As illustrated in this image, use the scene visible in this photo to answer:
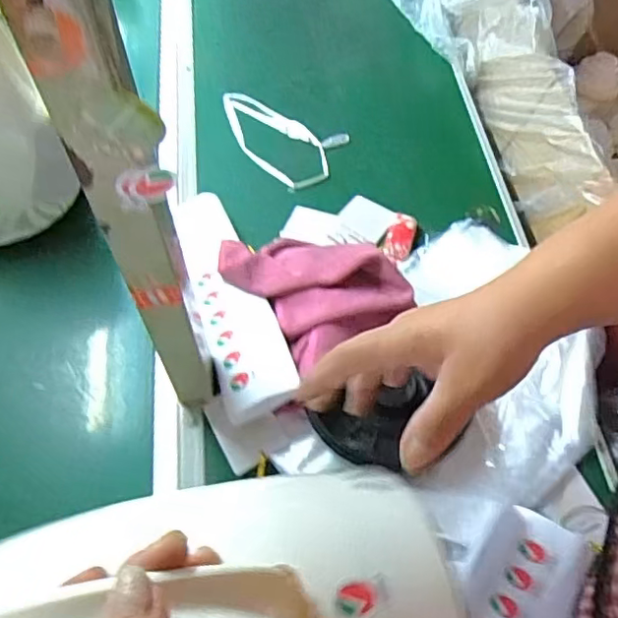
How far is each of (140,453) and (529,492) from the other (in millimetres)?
325

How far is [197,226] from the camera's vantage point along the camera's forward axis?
581 mm

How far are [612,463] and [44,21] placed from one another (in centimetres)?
50.1

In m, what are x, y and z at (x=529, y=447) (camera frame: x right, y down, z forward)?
(0.183, 0.114, 0.491)

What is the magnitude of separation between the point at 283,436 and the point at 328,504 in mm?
182

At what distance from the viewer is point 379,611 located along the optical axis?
26.7 centimetres

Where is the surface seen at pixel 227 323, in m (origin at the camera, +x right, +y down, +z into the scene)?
(-0.071, 0.013, 0.521)

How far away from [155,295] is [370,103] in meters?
0.47

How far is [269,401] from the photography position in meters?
0.49

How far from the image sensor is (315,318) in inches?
20.14

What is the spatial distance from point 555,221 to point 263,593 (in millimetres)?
508

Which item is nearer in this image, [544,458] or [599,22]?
[544,458]

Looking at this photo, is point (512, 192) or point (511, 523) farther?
point (512, 192)

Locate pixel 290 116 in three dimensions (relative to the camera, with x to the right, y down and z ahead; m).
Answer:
(-0.021, -0.227, 0.701)

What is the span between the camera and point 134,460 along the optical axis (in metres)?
0.51

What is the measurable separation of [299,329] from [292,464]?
0.11 m

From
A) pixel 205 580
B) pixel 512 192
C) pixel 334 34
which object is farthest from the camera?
pixel 334 34

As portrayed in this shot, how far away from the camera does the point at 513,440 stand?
493 millimetres

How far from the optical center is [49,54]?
219 millimetres

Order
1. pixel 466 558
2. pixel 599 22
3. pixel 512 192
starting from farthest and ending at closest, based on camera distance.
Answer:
pixel 599 22 > pixel 512 192 > pixel 466 558

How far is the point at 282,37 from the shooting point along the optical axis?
79.5 cm

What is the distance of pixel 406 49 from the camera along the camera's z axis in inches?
30.56

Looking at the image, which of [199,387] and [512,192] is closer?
[199,387]
